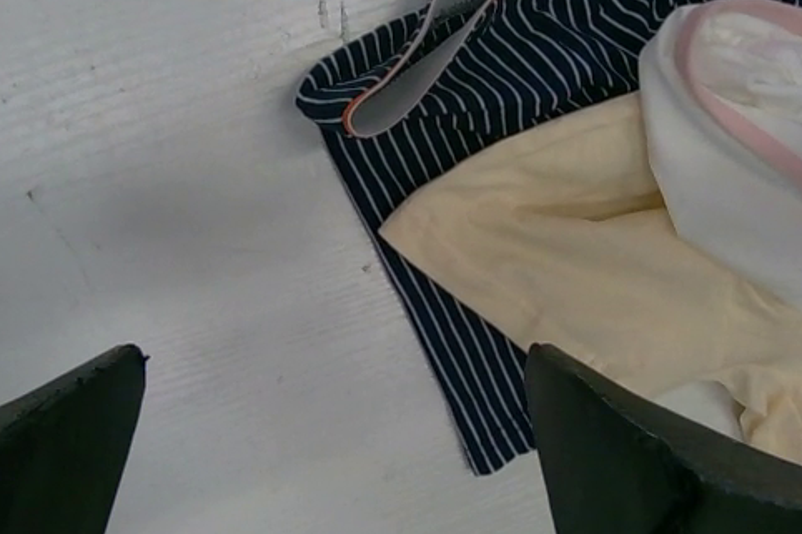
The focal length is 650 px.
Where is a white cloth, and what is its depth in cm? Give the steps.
Pixel: (757, 92)
Opposite edges: (766, 0), (766, 286)
Size in the image = 286 − 0 = 286 px
Actual size ≈ 10.2 cm
Depth = focal length × actual size / size in the image = 650 × 10.2 / 286 = 23.2 cm
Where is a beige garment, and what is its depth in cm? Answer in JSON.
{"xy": [548, 232], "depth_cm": 25.8}
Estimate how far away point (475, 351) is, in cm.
27.1
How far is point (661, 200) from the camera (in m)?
0.257
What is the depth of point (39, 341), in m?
0.232
